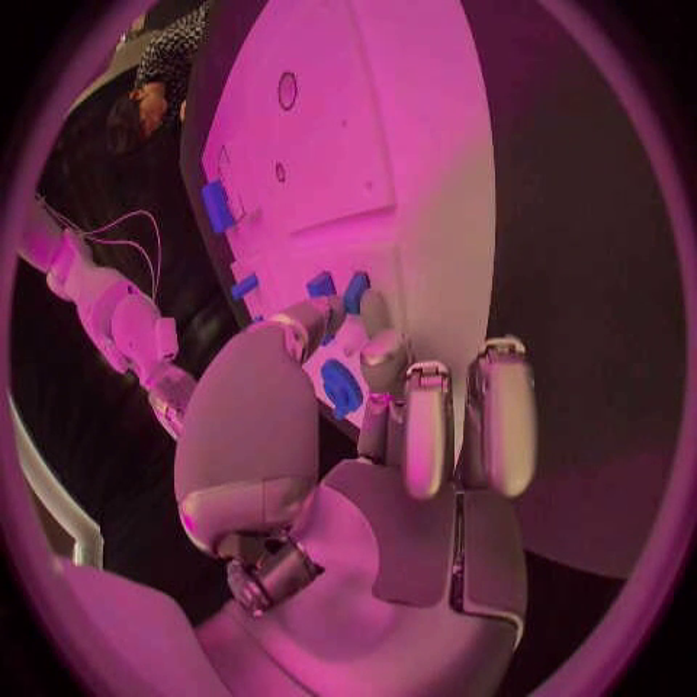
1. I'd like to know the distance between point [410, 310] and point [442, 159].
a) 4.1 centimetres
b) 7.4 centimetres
b)
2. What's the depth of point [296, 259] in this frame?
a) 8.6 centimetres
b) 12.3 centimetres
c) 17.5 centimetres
c)
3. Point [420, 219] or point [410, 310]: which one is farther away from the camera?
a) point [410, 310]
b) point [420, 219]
a)
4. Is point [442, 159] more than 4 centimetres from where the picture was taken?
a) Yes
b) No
a)
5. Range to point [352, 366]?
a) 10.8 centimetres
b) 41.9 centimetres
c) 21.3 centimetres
c)
